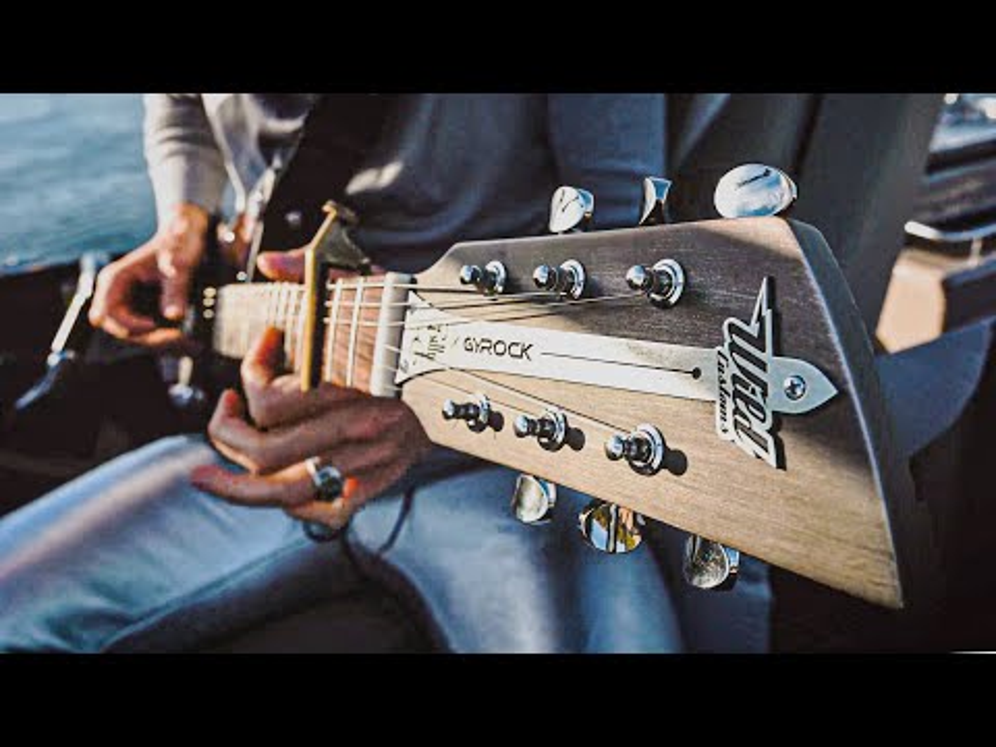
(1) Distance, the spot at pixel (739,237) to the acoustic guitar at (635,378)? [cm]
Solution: 6.5
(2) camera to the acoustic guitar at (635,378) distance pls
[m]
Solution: 0.402
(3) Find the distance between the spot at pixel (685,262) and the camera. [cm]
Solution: 38.5
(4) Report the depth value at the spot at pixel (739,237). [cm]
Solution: 36.6
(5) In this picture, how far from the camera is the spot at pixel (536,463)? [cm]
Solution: 44.3
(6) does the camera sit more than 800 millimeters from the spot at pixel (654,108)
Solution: no
